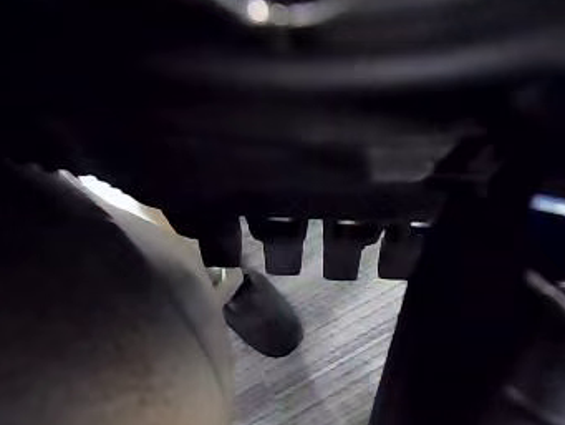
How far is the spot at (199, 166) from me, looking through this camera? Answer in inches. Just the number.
2.7

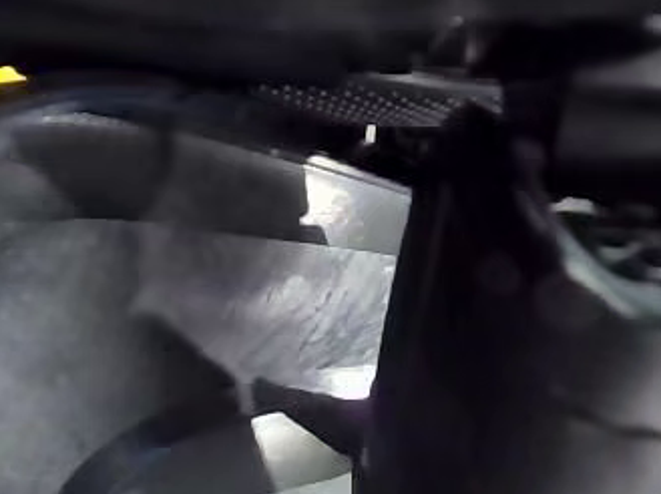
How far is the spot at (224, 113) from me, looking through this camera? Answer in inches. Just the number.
3.1

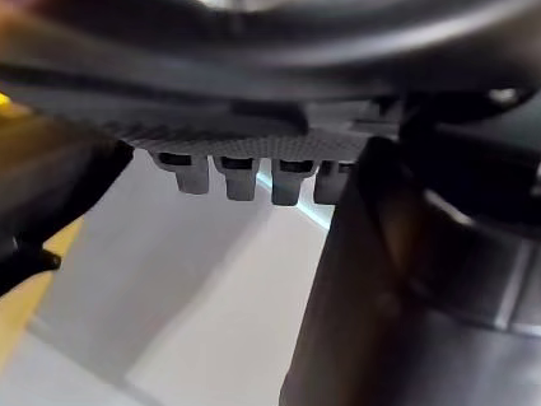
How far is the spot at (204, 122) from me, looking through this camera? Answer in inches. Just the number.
2.6

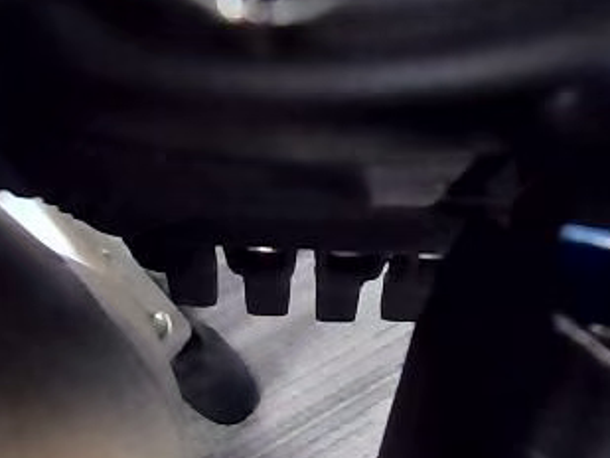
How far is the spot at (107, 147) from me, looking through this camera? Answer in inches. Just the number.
2.4

